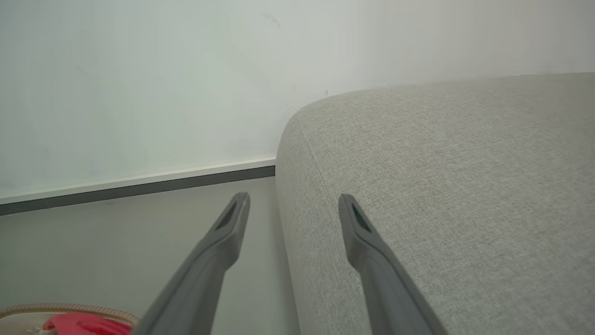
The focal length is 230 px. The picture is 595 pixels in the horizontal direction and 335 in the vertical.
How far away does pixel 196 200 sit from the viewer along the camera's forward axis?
0.662 meters

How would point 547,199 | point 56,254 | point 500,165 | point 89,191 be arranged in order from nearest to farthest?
point 547,199 < point 500,165 < point 56,254 < point 89,191

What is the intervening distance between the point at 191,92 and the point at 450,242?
0.587 meters

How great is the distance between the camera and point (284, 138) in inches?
13.93

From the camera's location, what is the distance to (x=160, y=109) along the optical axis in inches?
21.58

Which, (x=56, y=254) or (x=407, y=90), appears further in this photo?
(x=56, y=254)

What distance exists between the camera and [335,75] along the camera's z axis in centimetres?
57.2

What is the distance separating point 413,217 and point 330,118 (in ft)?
0.576

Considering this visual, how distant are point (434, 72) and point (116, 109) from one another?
0.822m

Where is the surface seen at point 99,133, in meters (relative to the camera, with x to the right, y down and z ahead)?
(-0.495, -0.130, 0.554)

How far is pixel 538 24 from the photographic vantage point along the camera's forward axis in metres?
0.559

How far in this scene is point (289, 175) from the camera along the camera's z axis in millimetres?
293

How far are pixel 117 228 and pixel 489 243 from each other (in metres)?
0.747

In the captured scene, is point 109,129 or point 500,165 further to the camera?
point 109,129

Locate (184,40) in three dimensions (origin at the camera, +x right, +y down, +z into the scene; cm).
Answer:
(-23.7, -30.6, 46.9)

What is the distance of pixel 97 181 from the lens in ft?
2.081

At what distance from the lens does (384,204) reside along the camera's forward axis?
0.588 ft

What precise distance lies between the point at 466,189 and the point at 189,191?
2.282 feet

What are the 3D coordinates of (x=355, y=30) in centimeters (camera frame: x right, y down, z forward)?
(13.7, -35.6, 51.4)

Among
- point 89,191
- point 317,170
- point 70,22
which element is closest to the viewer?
point 317,170

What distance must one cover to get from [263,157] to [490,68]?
706 mm

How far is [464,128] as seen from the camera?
0.219m

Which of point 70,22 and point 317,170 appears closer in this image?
point 317,170
